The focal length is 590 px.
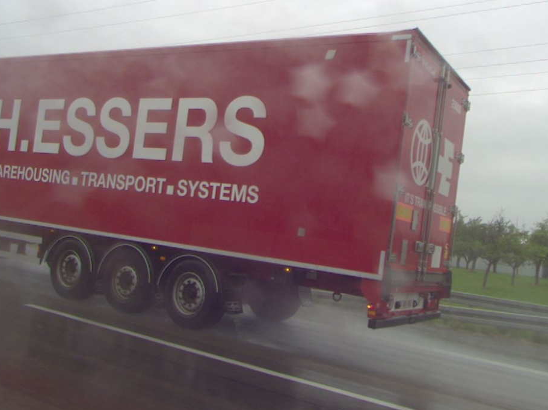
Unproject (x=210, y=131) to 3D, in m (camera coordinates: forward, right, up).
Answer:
(8.54, -0.88, 1.00)

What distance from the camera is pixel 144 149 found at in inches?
364

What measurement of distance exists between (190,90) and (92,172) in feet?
7.35

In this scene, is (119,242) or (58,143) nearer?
(119,242)

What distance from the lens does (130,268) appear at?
30.0ft

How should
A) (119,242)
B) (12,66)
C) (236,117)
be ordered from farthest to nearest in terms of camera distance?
(12,66) → (119,242) → (236,117)

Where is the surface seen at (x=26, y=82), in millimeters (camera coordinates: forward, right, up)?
(10961, -4409, 2090)

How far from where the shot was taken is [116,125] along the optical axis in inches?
377

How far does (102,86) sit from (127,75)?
559 mm

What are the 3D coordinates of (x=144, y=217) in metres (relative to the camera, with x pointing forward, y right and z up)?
(9.12, -1.95, -0.19)

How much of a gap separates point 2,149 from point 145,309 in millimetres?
4429

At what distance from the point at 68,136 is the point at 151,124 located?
1880mm

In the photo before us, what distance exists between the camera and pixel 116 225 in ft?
30.9

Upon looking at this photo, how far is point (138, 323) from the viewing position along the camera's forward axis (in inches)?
334

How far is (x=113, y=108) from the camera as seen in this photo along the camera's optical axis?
31.8ft

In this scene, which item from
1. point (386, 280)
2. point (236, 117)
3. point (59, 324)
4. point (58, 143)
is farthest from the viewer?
point (58, 143)

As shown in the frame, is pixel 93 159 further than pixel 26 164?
No

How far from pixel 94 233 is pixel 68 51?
3097mm

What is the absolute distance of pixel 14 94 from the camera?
11192mm

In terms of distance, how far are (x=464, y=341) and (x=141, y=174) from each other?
5.36 m

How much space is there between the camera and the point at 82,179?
9.89m

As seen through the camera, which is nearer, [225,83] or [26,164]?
[225,83]

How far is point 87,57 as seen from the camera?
10.2 metres
